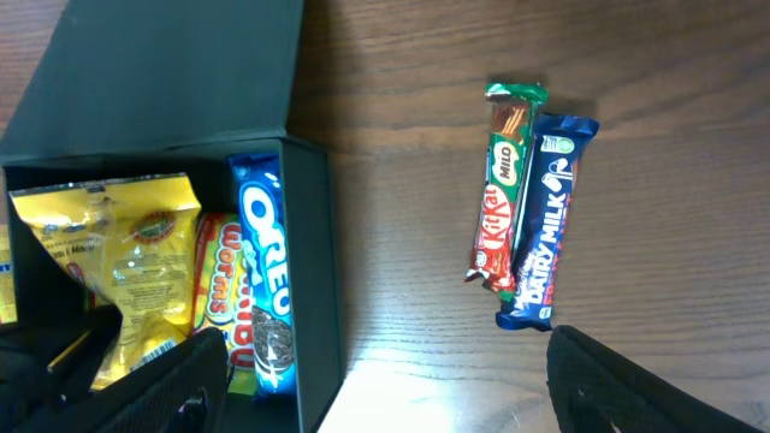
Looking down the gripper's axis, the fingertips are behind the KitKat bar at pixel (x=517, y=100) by 186 mm.
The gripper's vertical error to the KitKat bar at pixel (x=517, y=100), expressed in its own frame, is 34 mm up.
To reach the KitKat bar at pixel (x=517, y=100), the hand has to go right.
